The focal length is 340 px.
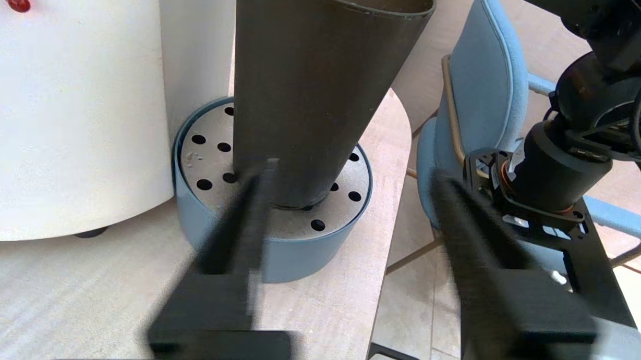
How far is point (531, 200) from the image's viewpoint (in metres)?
0.375

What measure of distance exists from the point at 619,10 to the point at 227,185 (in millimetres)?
306

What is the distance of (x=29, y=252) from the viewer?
0.194m

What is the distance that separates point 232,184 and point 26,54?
104mm

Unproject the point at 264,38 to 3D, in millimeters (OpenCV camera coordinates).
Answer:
(-21, -52, 127)

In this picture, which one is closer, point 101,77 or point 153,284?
point 101,77

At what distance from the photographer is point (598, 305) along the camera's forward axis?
0.317m

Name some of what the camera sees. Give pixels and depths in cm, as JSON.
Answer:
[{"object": "blue chair", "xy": [482, 98], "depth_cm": 65.4}, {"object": "cup", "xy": [310, 87], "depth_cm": 13.3}]

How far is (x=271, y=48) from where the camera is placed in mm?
128

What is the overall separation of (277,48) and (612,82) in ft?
1.019

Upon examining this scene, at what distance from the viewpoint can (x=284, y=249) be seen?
187mm

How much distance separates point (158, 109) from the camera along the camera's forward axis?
0.165 metres

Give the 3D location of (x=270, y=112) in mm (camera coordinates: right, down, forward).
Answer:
(-21, -29, 148)

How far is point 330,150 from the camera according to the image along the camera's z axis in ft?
0.535

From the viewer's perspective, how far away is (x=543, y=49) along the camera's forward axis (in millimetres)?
978

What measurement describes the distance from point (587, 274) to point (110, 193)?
425 mm

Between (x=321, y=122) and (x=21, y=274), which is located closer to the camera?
(x=321, y=122)

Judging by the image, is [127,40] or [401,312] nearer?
[127,40]
